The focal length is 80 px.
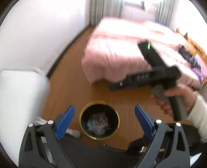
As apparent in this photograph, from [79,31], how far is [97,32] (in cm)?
102.3

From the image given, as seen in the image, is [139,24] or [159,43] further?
[139,24]

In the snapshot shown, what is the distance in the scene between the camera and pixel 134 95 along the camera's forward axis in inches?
32.03

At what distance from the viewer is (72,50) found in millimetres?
1226

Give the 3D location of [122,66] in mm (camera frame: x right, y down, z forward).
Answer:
(136, -129, 555)

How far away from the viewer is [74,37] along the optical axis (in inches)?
50.35

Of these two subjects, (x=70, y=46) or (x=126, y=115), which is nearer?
(x=126, y=115)

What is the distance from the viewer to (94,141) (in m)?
0.565

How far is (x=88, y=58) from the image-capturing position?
1.797 ft

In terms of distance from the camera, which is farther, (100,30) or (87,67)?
(100,30)

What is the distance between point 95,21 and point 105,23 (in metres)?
1.353

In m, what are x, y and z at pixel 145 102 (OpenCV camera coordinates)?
(0.458, 0.198, 0.764)

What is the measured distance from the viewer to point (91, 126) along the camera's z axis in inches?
22.81

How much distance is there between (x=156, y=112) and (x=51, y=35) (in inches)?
59.24

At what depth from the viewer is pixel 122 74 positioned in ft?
2.038

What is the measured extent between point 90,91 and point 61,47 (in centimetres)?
82.7

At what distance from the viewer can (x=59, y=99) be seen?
0.761m
